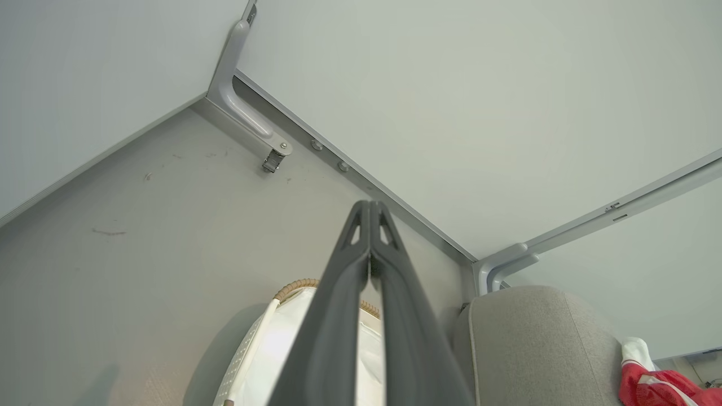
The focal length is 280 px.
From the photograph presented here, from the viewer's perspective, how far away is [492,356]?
56.7 cm

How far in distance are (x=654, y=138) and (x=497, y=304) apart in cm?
50.4

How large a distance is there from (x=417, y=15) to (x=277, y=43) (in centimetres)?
30.0

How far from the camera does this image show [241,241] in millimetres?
526

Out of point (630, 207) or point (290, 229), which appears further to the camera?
point (630, 207)

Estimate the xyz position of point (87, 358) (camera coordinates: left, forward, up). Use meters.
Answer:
(0.342, 0.319, -0.207)

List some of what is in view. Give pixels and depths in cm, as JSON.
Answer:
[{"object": "clothing", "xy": [657, 385], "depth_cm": 37.9}]

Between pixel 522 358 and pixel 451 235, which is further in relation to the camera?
pixel 451 235

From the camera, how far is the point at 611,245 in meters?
0.775

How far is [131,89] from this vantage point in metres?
0.344

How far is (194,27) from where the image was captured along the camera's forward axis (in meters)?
0.373

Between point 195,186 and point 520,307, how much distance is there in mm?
718

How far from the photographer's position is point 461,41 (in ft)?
1.735

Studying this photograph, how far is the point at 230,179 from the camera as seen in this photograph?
1.914 ft

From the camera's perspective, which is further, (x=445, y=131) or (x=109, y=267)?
(x=445, y=131)

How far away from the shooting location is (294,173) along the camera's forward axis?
70.6cm

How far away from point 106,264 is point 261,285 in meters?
0.233

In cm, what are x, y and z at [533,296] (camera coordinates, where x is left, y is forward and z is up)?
(-37.8, 59.3, -22.5)
